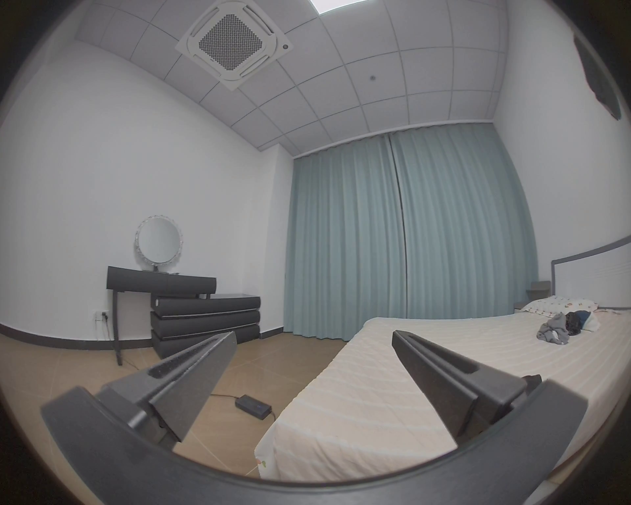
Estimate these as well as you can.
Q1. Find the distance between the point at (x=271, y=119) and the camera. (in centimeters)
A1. 196.2 cm

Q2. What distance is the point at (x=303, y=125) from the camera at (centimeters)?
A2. 209.9 cm

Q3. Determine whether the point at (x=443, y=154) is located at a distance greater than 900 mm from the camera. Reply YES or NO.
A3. YES

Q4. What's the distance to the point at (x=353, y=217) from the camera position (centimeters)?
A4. 213.9 cm

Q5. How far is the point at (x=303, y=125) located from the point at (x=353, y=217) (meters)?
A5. 1.522 m

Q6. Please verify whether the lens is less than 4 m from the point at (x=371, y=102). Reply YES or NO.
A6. YES

